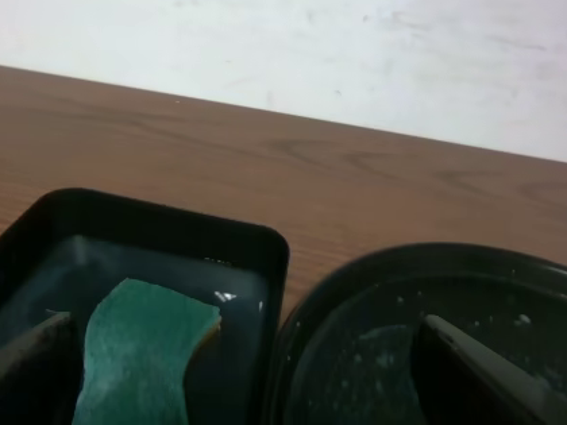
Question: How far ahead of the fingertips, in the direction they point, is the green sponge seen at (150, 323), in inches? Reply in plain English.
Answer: The approach-axis offset between the TCP and the green sponge seen at (150, 323) is 4.7 in.

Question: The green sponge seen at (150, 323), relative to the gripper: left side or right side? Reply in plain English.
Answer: To line up with the green sponge seen at (150, 323), the gripper must shift left.

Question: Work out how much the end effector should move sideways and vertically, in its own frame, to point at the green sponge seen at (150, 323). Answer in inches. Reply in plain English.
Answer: The in-plane displacement from the gripper axis to the green sponge seen at (150, 323) amounts to 2.2 in to the left and 4.4 in down.

